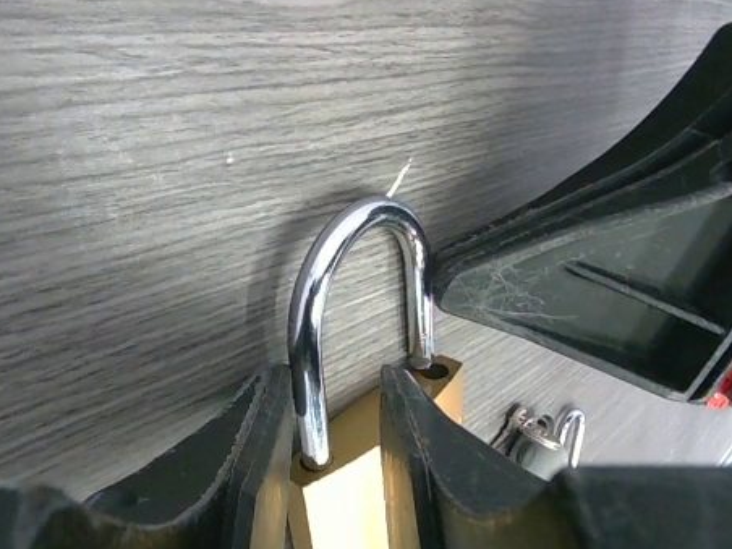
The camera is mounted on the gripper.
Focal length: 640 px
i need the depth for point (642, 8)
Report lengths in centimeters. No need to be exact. 25 cm
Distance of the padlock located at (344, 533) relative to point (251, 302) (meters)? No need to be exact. 0.07 m
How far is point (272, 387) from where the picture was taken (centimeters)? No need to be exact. 12 cm
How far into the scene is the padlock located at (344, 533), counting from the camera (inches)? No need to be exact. 7 in
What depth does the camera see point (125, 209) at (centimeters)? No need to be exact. 11 cm
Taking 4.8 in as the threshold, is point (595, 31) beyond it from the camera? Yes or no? yes
